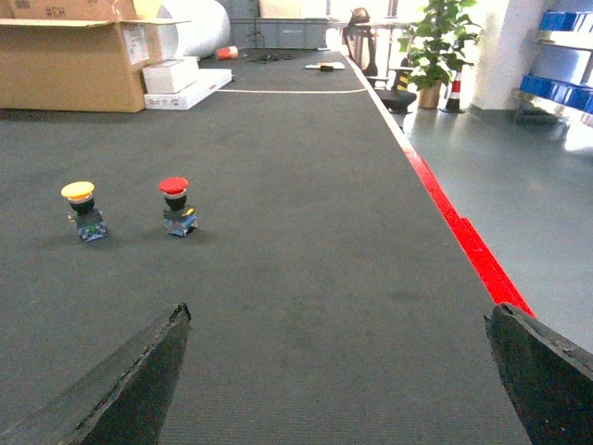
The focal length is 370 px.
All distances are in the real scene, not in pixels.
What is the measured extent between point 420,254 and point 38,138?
970 mm

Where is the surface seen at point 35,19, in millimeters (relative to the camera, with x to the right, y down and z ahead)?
(-757, -603, 1053)

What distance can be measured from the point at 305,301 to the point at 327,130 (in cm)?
69.1

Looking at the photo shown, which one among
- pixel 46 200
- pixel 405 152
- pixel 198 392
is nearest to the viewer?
pixel 198 392

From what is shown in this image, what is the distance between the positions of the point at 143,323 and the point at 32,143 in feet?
2.523

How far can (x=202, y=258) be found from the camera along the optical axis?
49.4 centimetres

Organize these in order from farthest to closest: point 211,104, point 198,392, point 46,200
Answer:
1. point 211,104
2. point 46,200
3. point 198,392

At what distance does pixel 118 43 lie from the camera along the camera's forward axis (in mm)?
1041

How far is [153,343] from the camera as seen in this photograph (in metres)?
0.081

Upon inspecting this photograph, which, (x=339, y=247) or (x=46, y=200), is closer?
(x=339, y=247)

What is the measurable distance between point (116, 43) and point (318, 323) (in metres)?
1.050

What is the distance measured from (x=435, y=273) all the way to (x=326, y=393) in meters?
0.229

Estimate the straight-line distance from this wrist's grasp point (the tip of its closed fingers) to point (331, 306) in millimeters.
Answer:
325

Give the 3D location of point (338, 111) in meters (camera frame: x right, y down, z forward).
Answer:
(0.114, -0.381, 1.179)

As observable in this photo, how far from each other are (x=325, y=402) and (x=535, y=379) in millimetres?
266

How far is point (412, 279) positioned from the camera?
0.464 meters

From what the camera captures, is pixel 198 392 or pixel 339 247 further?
pixel 339 247

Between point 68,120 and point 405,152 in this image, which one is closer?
point 405,152

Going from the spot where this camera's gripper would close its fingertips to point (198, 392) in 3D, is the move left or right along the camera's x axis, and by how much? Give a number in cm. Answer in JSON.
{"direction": "left", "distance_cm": 10.0}

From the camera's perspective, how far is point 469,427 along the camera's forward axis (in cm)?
30.3

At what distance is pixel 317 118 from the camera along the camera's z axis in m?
1.114

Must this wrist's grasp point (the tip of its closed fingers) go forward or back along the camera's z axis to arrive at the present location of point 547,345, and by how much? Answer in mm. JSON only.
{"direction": "back", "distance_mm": 20}

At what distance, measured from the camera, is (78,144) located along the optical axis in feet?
2.942

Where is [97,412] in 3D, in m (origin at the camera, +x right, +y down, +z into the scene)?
(-0.035, 0.031, 0.063)

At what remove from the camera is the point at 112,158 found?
81.9cm

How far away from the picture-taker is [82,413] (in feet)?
0.206

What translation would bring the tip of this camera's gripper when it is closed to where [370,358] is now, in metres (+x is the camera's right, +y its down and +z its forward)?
(0.056, 0.099, 0.258)
